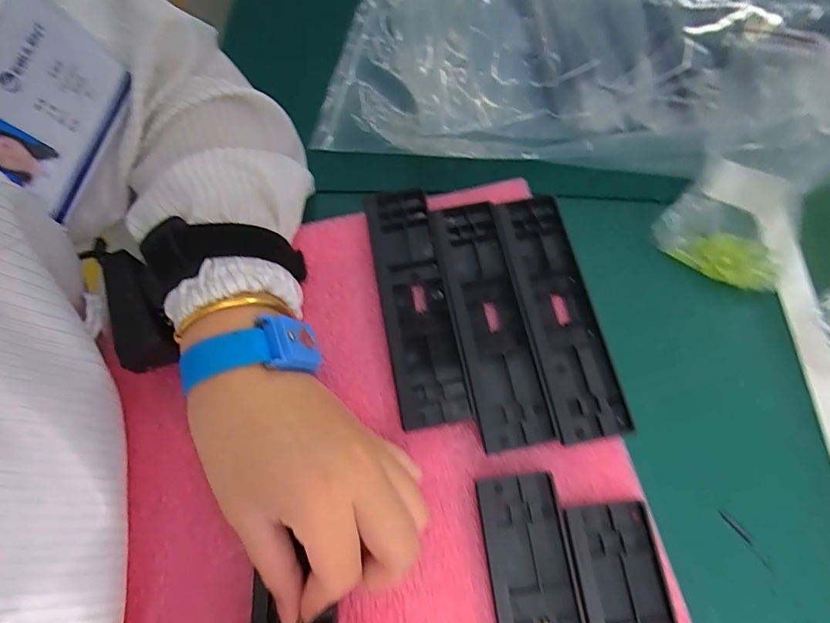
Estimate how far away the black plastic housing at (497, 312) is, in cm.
27.7
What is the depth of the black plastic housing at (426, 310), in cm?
28.5
